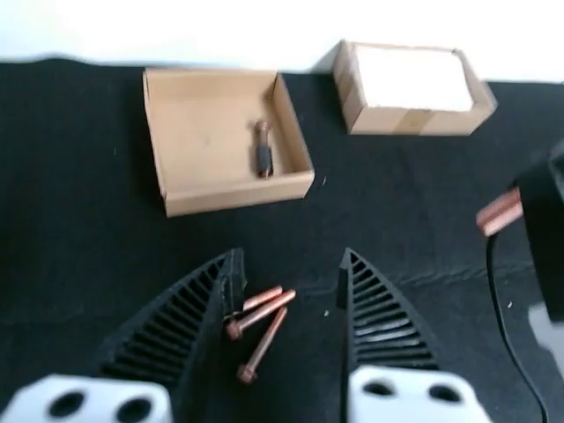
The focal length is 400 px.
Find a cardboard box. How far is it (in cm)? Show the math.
Location: (203, 132)
Endpoints: (219, 69), (239, 206)
Size in the image = √((239 - 219)² + (206 - 69)²) = 138 px
True size ≈ 15.2 cm
Distance from the camera = focal length × true size / size in the image = 400 × 15.2 / 138 = 44.1 cm
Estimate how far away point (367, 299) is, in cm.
10.3
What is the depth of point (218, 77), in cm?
43.5
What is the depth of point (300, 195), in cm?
42.1
